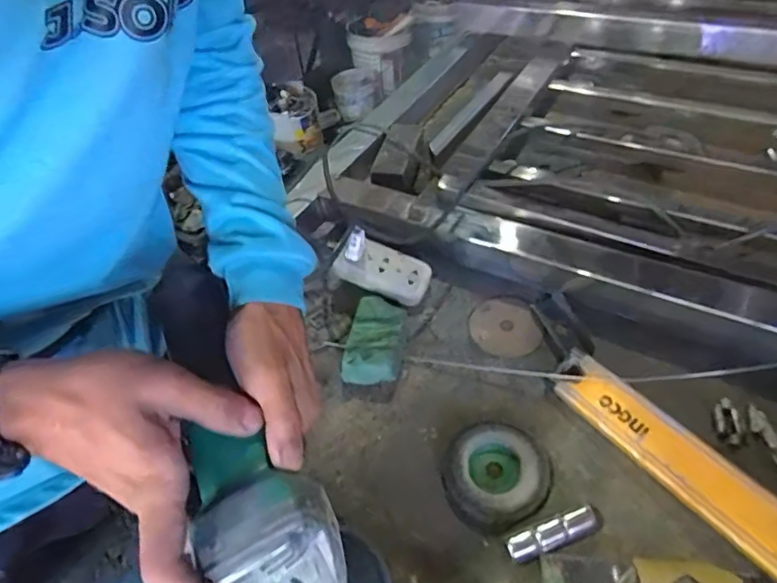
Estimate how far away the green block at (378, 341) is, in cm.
58.5
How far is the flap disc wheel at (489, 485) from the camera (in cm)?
47.9
